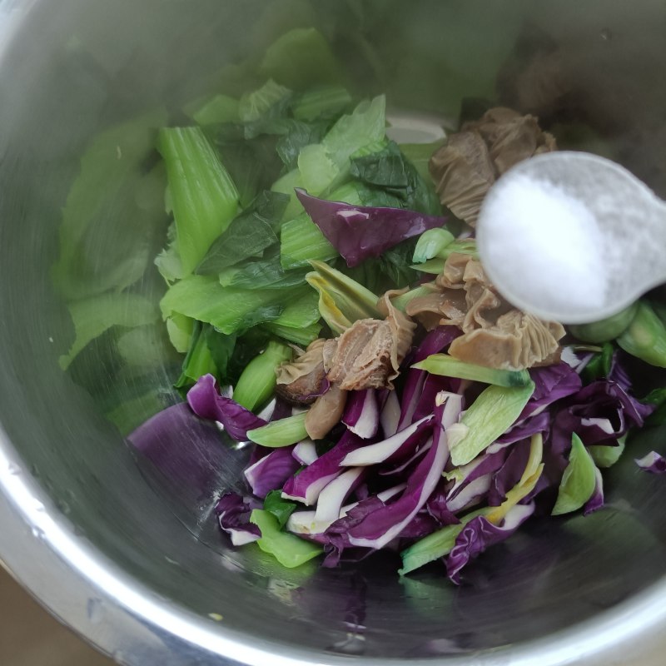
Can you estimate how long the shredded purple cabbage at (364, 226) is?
close to 45 millimetres
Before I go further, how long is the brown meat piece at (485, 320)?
Looks like 44 millimetres.
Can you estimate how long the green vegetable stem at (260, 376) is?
close to 25 millimetres
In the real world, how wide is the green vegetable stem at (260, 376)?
Somewhere near 12 millimetres.
